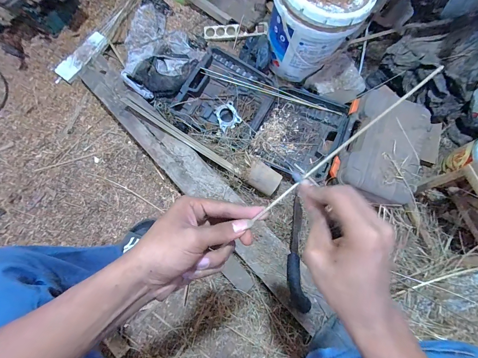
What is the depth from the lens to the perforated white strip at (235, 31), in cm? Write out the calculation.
Opposite edges: (203, 34), (267, 29)
Real span across the view ≈ 27.3 cm
Apparent span = √((267 - 203)² + (34 - 29)²) = 64 px
Focal length ≈ 250 px
Distance = focal length × real span / apparent span = 250 × 27.3 / 64 = 106.6 cm
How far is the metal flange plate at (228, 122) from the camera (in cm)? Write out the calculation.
Opposite edges: (219, 105), (233, 128)
Real span across the view ≈ 9.2 cm
Apparent span = √((233 - 219)² + (128 - 105)²) = 27 px
Distance = focal length × real span / apparent span = 250 × 9.2 / 27 = 85.2 cm
